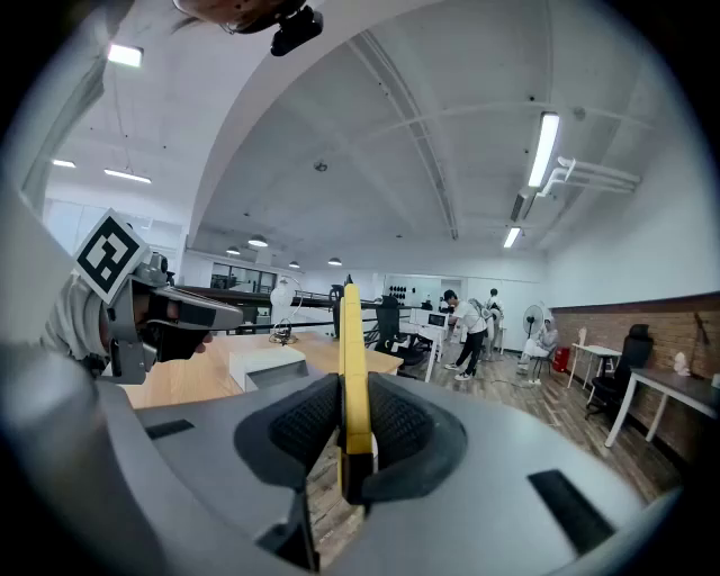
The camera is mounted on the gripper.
Find any box. Give the pixel, then the depth in feet. Not visible? Then just say none.
=> (264, 362), 1.6 feet
Find the distance between pixel (205, 316) and the camera.
=> Looks like 0.5 feet.
